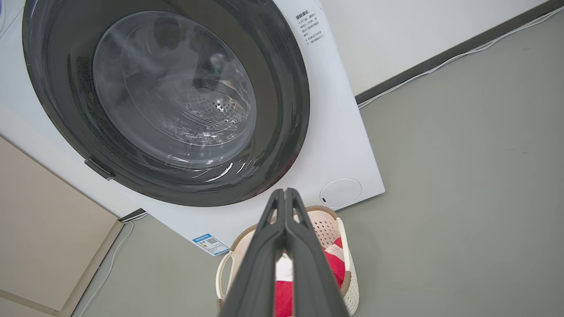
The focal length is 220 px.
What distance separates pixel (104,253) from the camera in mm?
about 1033 mm
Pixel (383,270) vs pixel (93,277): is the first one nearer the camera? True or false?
true
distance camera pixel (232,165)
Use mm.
about 462 mm
